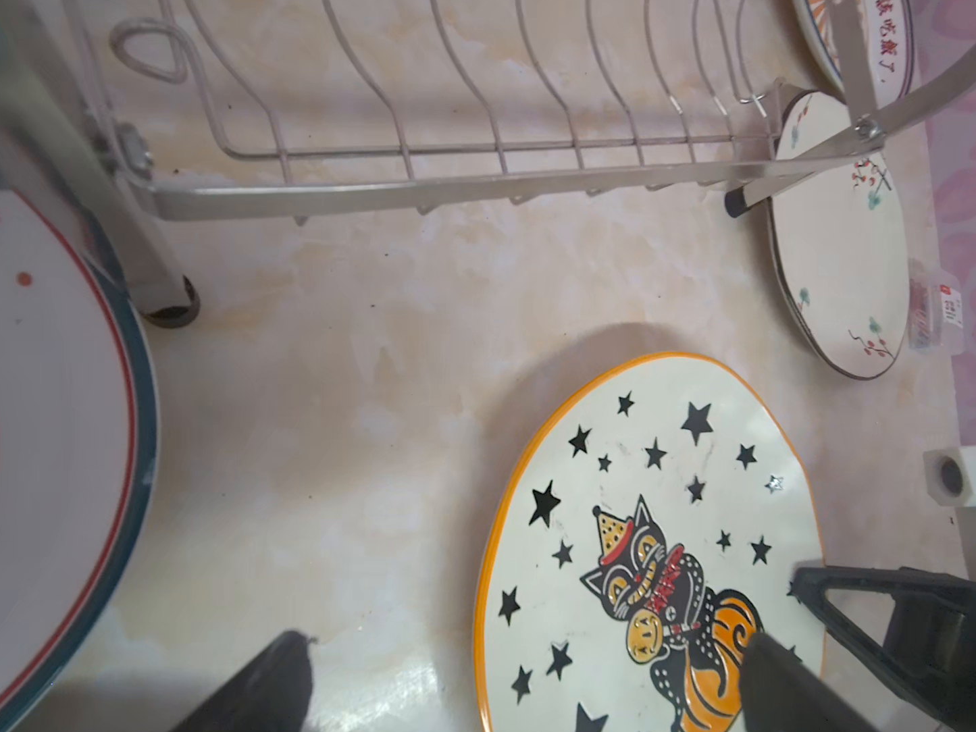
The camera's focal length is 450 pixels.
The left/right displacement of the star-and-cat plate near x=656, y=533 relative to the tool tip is 7 cm to the right.
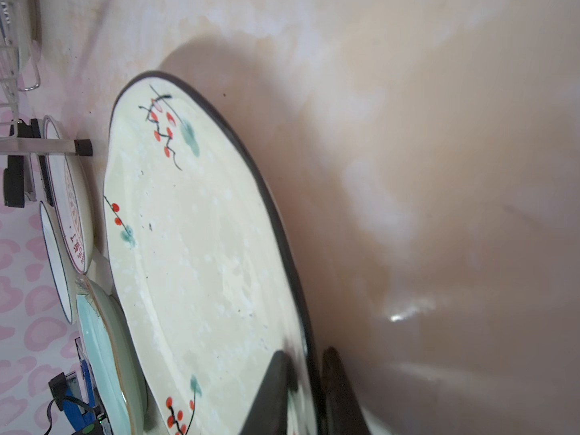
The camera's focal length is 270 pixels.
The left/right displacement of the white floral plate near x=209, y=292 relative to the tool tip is 5 cm to the left.
